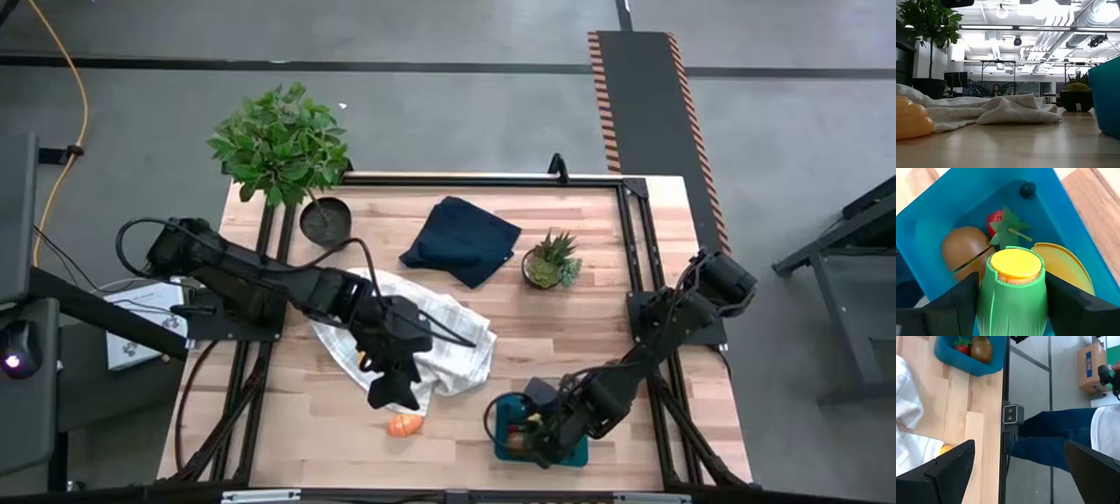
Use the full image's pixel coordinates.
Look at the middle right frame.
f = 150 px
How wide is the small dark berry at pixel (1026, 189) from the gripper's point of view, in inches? Maybe 0.6 inches.
